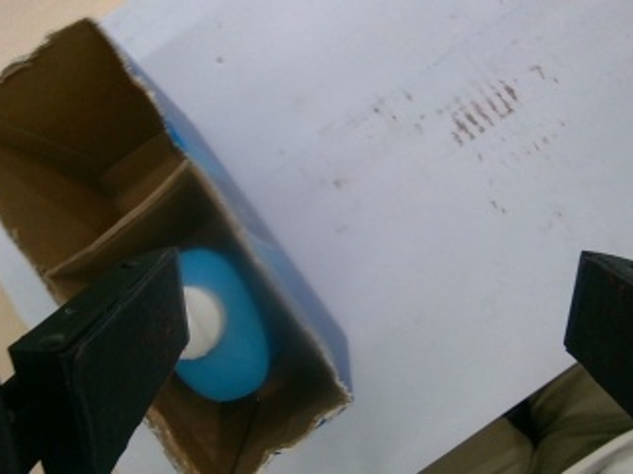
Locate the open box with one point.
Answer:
[42, 186]

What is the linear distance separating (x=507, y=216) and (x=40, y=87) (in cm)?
36.9

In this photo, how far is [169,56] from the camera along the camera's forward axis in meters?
0.392

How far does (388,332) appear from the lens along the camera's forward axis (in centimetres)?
38.1

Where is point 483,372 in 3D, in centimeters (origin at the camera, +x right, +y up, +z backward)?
(15.0, -12.2, -37.9)

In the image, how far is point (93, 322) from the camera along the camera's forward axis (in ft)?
0.223

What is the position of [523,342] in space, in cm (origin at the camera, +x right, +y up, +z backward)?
(18.6, -9.5, -37.8)

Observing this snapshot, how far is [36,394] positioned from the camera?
0.202ft

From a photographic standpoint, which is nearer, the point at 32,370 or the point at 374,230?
the point at 32,370

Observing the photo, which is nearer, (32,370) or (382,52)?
(32,370)

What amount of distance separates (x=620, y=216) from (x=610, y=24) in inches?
7.30

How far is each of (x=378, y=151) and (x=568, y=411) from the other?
0.377 meters

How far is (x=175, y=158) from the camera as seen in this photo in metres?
0.383

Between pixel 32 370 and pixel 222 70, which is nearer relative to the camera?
pixel 32 370

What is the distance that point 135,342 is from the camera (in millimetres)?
77

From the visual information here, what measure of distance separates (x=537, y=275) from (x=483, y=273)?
0.049 meters

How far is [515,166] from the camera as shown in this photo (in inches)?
15.11

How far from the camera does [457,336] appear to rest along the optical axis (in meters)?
0.380
